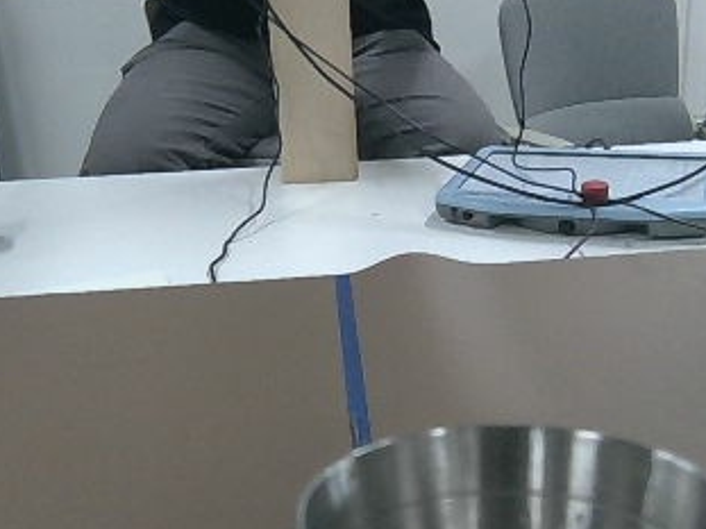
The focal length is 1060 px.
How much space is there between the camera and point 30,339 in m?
0.63

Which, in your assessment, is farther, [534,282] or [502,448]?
[534,282]

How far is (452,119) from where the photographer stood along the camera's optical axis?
1471 mm

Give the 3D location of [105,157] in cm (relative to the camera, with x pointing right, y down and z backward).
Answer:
(-32.8, -14.1, -143.8)

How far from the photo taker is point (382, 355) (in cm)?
58.4

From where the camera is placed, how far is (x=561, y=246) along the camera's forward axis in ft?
3.38

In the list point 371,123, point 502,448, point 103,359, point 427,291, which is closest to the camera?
point 502,448

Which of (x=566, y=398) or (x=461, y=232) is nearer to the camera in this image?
(x=566, y=398)

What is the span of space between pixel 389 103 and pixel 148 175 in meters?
0.35

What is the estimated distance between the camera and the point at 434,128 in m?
1.47

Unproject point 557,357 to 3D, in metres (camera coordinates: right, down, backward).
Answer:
(0.112, 0.051, -0.571)

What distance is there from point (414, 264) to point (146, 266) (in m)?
0.42

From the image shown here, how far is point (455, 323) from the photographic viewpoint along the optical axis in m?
0.62

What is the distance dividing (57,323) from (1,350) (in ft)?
0.14

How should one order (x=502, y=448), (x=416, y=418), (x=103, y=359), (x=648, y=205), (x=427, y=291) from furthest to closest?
(x=648, y=205) → (x=427, y=291) → (x=103, y=359) → (x=416, y=418) → (x=502, y=448)

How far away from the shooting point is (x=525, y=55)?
1.98 meters

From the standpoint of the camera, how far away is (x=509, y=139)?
1.50m

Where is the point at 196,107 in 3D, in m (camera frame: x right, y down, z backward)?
(-0.215, -0.216, -1.489)

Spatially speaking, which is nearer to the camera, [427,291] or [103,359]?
[103,359]

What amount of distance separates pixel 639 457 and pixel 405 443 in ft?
0.18

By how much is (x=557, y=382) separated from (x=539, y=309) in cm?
9.7

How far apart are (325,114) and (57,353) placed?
0.71 m

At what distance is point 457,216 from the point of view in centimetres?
111.6
